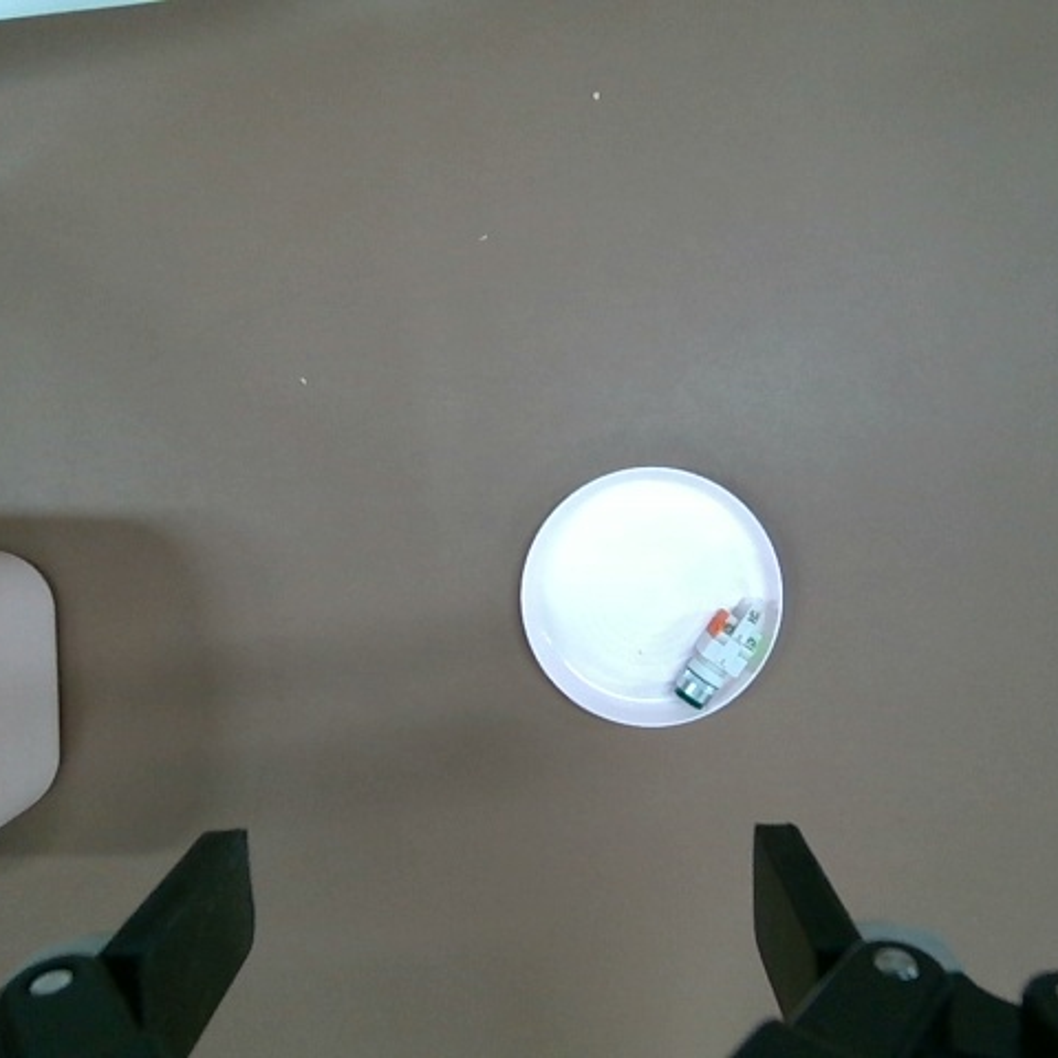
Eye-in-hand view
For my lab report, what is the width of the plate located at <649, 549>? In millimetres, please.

185mm

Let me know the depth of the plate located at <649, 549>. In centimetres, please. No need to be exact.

62cm

